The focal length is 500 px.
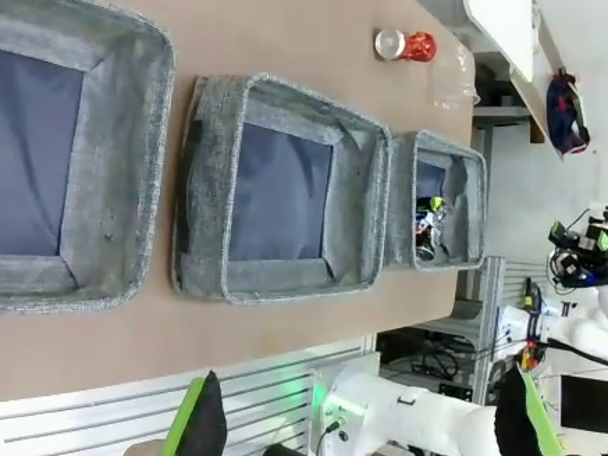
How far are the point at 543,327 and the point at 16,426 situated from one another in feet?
6.43

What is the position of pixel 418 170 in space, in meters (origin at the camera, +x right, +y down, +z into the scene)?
(0.202, -0.104, 0.881)

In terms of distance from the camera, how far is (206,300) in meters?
0.54

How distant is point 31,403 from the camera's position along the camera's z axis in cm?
52.1

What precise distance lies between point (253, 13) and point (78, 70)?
24.0cm

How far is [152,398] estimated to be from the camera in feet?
2.18

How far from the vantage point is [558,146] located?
2.51m

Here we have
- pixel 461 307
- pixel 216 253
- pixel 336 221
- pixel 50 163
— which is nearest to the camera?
pixel 50 163

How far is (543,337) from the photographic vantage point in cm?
190.0

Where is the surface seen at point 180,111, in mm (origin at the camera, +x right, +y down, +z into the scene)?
(-125, -117, 492)

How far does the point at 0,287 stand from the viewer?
0.35 metres

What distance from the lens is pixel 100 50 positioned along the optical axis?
40.0 cm

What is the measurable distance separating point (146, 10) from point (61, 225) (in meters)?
0.22

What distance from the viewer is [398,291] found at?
2.874 ft

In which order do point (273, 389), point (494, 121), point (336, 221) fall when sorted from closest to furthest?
point (336, 221)
point (273, 389)
point (494, 121)

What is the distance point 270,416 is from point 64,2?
747mm

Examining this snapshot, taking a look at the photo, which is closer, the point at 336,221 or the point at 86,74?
the point at 86,74

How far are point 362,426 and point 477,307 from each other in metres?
1.28

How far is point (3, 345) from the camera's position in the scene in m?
0.37

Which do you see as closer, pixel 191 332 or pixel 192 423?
pixel 192 423

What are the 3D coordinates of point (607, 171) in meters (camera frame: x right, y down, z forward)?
(2.068, -0.412, 3.024)

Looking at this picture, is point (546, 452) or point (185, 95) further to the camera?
point (185, 95)

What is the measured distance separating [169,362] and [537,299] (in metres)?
2.20
